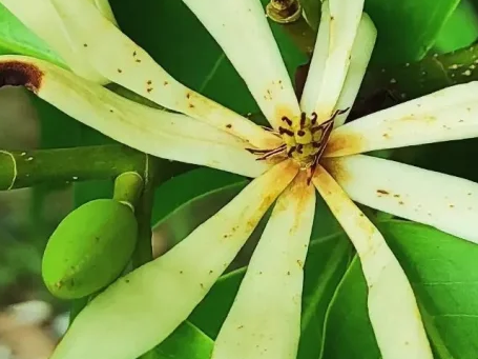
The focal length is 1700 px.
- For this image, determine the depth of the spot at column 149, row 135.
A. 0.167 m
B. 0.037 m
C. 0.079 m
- A
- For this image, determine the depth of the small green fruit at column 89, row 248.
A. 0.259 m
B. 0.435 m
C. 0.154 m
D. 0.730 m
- C
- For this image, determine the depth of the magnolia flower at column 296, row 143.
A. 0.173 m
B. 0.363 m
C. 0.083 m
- A
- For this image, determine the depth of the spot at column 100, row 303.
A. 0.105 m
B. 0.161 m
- B
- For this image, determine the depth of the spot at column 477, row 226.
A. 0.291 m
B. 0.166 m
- B
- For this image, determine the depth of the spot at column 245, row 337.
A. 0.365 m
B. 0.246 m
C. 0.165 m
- C
